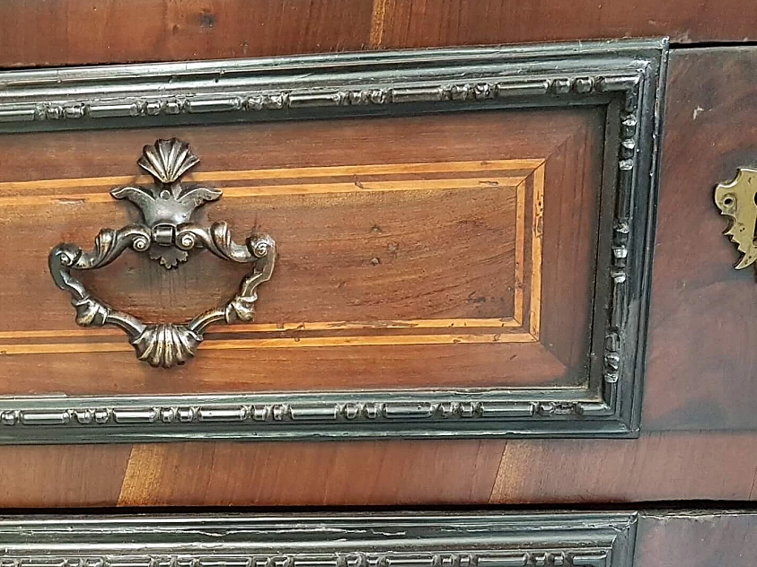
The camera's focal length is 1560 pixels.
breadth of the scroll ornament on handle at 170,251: 11.8 cm.
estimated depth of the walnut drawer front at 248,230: 87.5 cm.
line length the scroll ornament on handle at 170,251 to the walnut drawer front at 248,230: 4.6 cm.
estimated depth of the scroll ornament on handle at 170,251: 87.4 cm.
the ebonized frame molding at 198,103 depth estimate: 85.0 cm.
